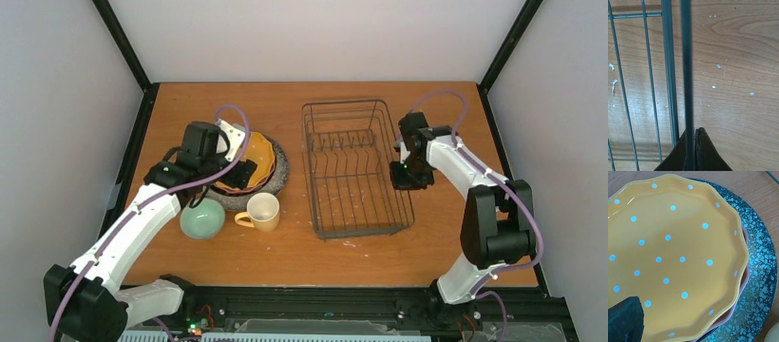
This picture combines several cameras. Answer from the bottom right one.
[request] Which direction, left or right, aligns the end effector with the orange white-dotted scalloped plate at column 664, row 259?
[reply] Left
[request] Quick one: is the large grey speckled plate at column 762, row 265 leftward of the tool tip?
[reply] Nope
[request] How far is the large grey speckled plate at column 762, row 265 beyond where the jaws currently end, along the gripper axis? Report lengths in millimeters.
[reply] ~165 millimeters
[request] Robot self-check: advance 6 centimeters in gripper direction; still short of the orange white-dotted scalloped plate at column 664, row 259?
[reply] Yep
